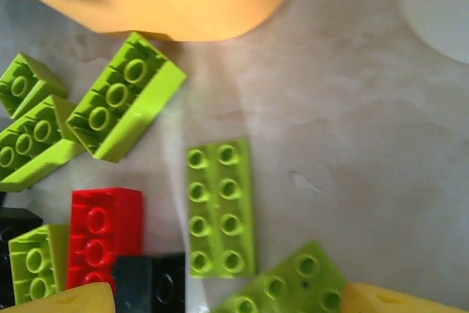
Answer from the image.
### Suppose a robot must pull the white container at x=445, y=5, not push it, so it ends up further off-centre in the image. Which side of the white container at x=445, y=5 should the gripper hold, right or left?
Right.

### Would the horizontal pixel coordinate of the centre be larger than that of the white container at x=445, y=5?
No.

